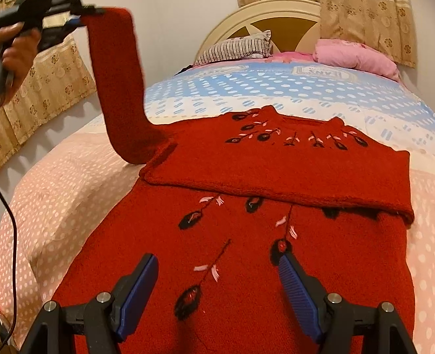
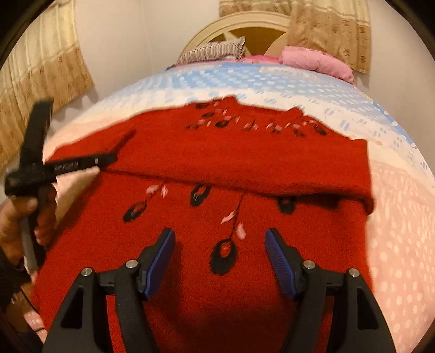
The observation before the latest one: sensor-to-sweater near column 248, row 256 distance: 6 inches.
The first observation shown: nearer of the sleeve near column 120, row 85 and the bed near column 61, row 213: The sleeve.
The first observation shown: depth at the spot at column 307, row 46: 51 inches.
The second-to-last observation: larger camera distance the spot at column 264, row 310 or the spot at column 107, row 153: The spot at column 107, row 153.
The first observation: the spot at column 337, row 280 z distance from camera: 5 inches.
